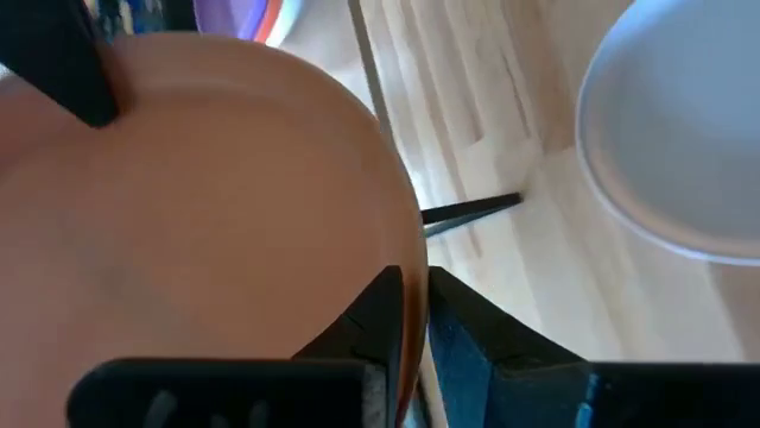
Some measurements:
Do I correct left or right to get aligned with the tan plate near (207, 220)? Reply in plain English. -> To line up with the tan plate near (207, 220), the gripper must shift left.
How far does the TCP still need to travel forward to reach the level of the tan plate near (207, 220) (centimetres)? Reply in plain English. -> The approach depth from the fingertips to the tan plate near (207, 220) is about 3.5 cm.
